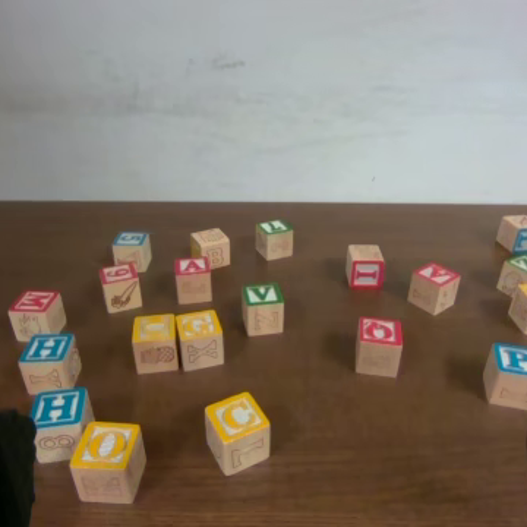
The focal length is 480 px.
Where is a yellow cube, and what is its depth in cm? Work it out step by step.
Pixel: (234, 417)
Endpoints: (224, 400), (253, 464)
Size in pixels = √((253 − 224)² + (464 − 400)²) = 70 px
True size ≈ 4.1 cm
Distance = focal length × true size / size in pixels = 480 × 4.1 / 70 = 28.1 cm
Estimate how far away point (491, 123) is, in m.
0.58
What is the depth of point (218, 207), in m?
0.62
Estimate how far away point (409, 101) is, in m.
0.57
